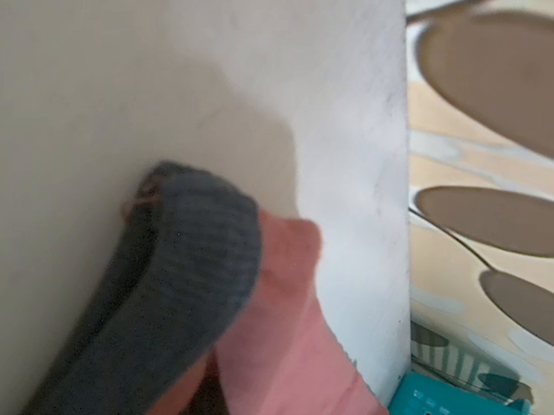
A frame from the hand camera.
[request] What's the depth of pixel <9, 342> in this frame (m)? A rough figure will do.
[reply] 0.06 m
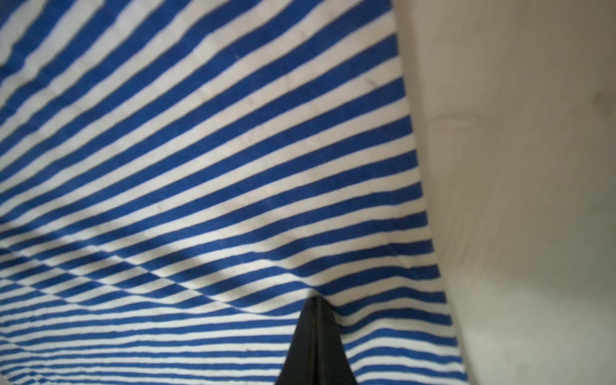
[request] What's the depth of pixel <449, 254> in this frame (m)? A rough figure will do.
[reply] 0.08 m
